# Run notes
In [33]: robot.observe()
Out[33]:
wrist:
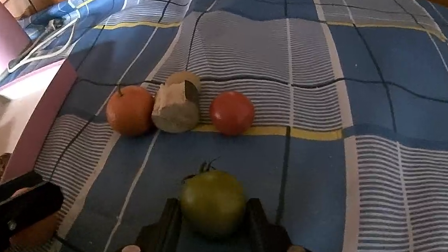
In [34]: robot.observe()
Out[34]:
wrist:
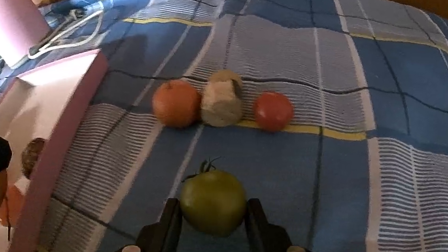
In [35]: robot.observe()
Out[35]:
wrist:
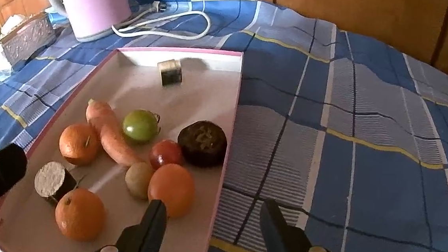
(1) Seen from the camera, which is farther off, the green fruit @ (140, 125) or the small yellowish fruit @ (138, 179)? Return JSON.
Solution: {"result": "green fruit"}
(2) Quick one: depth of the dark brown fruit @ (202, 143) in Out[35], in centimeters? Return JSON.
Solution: {"result_cm": 19.9}
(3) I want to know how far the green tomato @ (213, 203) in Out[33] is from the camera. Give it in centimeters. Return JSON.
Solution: {"result_cm": 10.7}
